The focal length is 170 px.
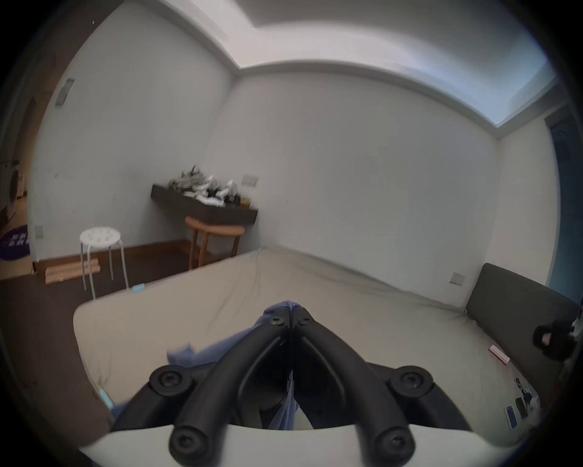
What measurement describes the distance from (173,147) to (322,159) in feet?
4.911

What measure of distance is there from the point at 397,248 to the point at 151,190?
233.3cm

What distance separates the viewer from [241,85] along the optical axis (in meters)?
1.572

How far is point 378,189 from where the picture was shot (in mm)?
1263

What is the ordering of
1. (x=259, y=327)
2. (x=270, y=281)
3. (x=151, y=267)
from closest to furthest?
1. (x=259, y=327)
2. (x=270, y=281)
3. (x=151, y=267)

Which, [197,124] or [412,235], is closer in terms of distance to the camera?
[412,235]

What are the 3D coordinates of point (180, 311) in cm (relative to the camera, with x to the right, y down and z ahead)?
(-35.0, 24.2, 43.3)

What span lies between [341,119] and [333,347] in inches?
66.55

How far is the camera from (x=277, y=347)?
7.5 cm

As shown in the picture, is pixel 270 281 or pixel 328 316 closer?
pixel 328 316

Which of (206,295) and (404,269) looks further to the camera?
(404,269)

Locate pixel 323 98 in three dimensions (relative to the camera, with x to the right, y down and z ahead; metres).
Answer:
(0.309, -1.310, 1.313)

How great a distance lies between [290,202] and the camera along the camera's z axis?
1507mm

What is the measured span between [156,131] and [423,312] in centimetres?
263.7

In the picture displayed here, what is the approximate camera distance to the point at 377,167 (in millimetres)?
1247

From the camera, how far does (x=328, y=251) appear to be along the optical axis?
1.436m

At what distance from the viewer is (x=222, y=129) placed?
168.2 cm

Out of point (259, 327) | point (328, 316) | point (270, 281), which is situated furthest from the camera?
point (270, 281)

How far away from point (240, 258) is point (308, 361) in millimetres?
987

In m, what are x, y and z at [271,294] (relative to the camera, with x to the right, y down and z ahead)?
(-0.092, 0.264, 0.727)

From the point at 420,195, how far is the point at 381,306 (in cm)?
96.2

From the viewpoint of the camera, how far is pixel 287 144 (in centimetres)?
146.9

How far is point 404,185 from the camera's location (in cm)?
119.0
